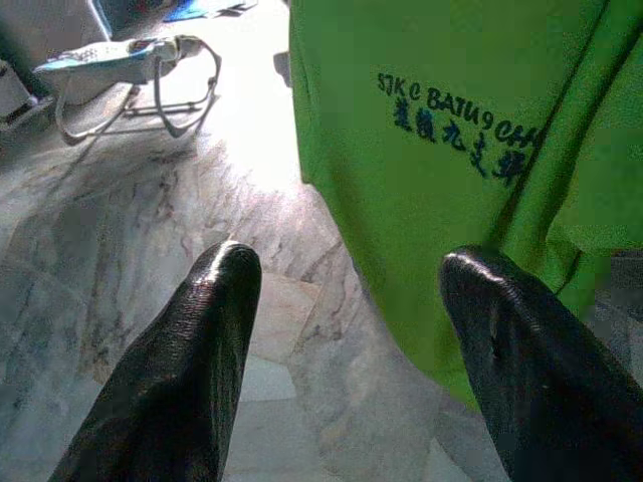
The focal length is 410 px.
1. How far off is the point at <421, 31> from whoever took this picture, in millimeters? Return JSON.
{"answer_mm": 259}
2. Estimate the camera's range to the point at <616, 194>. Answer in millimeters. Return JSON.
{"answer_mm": 206}
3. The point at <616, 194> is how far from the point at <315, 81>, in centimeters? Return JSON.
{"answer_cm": 25.0}
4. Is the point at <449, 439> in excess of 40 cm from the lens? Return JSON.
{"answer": true}
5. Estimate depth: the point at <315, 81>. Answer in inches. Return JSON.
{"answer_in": 14.2}
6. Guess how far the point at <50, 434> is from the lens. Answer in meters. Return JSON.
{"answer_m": 0.813}
